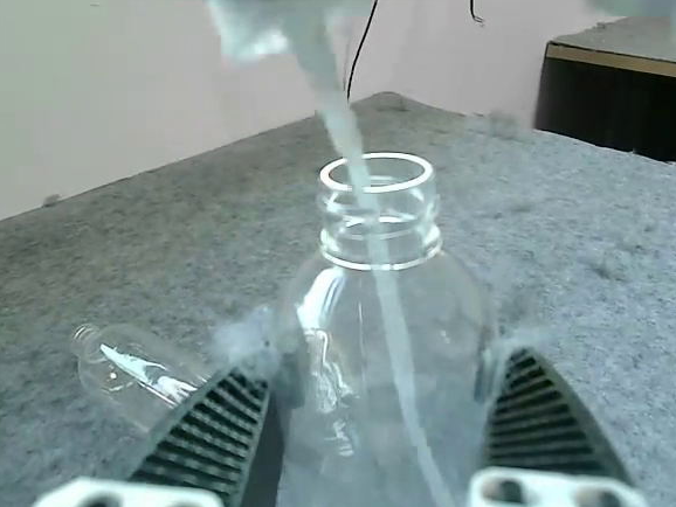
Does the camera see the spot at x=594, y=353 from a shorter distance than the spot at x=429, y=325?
Nope.
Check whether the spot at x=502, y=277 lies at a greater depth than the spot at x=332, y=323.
Yep.
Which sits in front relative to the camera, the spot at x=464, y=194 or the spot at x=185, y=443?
The spot at x=185, y=443.
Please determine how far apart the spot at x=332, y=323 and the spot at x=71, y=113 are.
16.4 inches.
